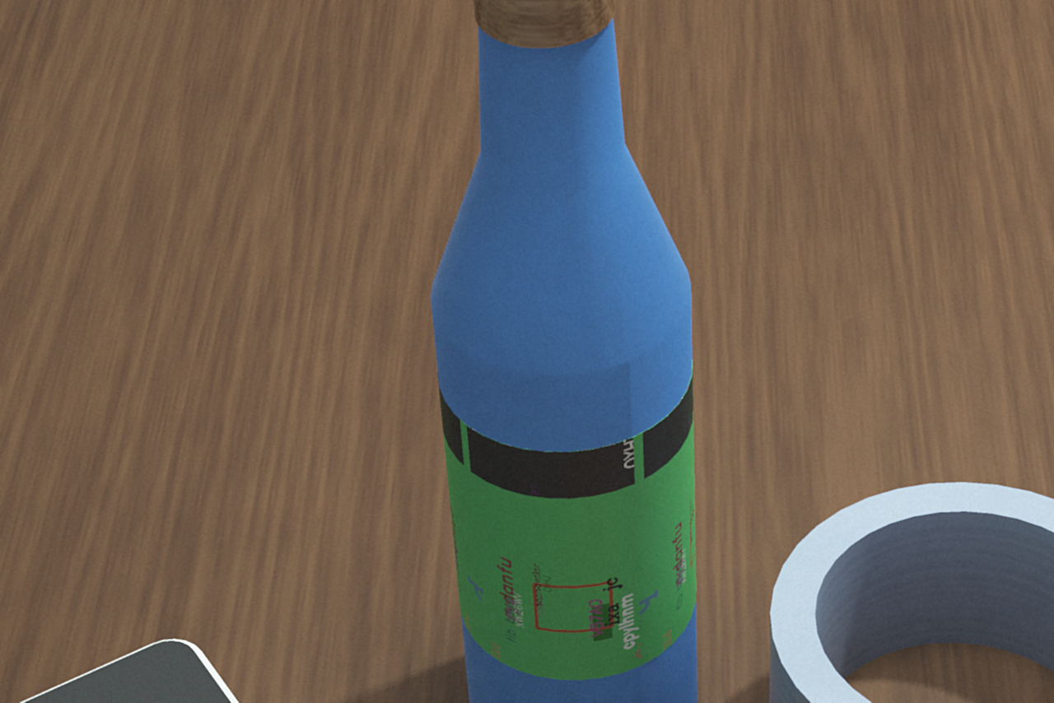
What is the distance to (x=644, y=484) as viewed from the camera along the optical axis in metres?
0.616

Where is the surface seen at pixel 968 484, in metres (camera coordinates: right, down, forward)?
(0.114, 0.034, 0.685)

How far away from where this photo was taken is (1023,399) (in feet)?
2.565

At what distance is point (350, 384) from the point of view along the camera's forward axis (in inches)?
31.62

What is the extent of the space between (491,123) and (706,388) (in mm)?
239

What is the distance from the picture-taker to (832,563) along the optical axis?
0.665 m

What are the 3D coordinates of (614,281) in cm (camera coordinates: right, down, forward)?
(1.9, -1.5, 58.3)

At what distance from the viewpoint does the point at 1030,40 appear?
0.928 meters

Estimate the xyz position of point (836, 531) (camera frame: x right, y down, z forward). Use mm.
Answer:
(79, 46, 674)

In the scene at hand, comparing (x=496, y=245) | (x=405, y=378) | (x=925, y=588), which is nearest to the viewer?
(x=496, y=245)

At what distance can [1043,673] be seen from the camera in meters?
0.698

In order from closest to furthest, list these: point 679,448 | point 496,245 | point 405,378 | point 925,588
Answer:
point 496,245 → point 679,448 → point 925,588 → point 405,378

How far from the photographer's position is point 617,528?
2.035 feet

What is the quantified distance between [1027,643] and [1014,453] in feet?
0.267

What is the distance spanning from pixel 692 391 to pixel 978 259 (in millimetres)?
238

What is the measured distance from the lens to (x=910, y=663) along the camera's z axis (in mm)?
703

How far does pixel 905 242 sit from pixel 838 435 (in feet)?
0.313

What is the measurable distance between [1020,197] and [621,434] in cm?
29.8

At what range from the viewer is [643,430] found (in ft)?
1.988

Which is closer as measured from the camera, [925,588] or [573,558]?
[573,558]

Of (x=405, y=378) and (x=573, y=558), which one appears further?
(x=405, y=378)

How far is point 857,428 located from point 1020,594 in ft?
0.330
